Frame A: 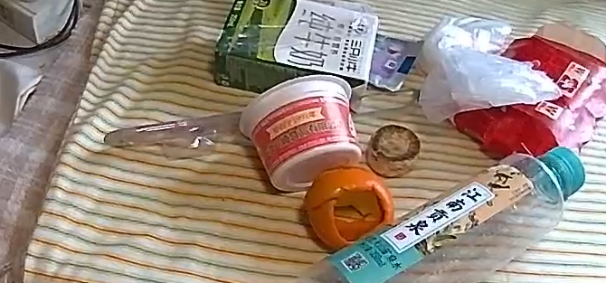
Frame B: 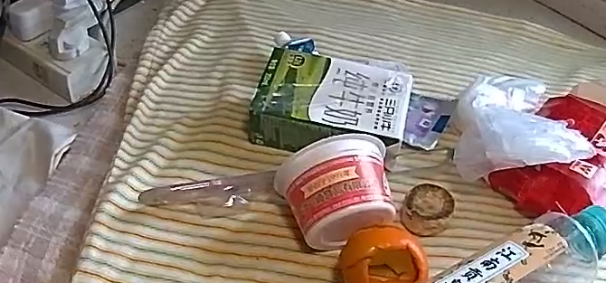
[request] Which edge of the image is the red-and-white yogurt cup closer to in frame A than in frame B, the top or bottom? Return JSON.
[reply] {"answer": "top"}
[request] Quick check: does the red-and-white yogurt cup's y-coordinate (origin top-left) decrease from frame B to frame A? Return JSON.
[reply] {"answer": "yes"}
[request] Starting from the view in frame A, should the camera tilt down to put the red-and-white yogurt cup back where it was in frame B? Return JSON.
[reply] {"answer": "no"}
